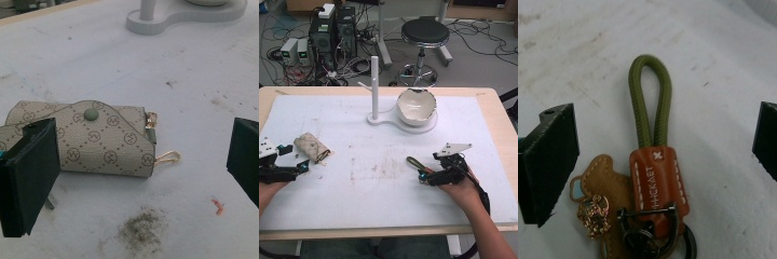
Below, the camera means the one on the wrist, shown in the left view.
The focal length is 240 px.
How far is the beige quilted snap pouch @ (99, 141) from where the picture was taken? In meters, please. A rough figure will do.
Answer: 0.16 m
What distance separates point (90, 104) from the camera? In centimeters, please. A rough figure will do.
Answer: 17 cm
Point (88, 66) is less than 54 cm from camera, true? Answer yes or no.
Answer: yes
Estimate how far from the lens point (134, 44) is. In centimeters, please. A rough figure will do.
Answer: 31 cm
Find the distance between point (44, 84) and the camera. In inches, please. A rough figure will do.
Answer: 10 in
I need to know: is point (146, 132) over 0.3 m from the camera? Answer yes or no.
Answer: no
